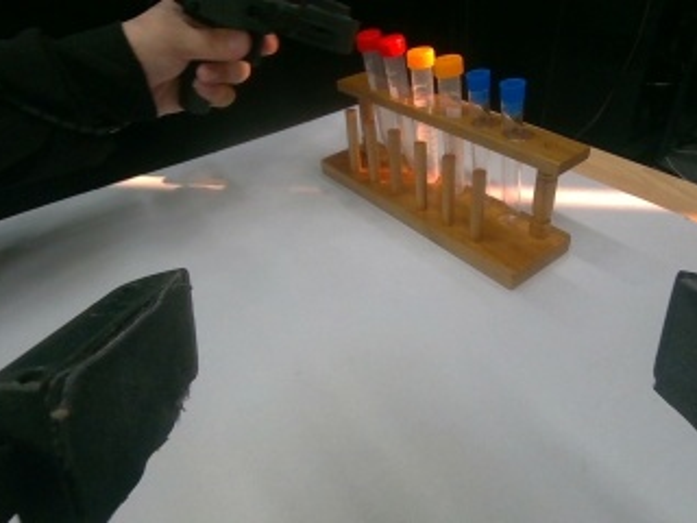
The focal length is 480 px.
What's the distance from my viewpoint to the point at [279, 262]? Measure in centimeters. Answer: 37.2 centimeters.
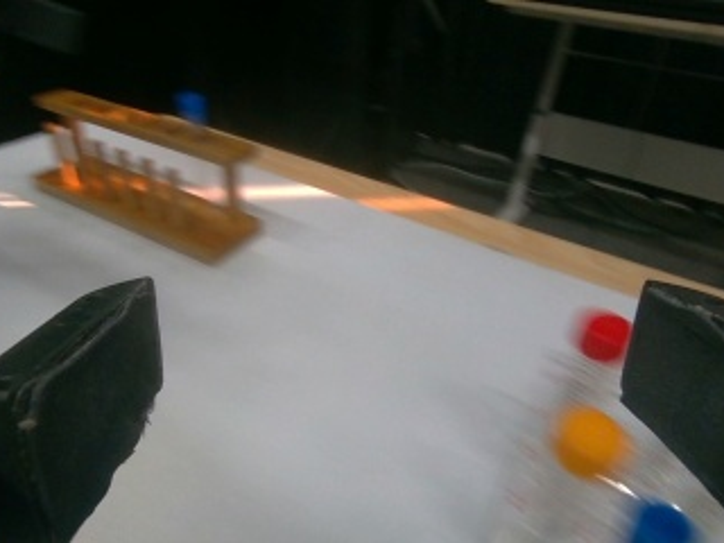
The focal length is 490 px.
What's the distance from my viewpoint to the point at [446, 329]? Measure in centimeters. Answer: 37.1 centimeters.
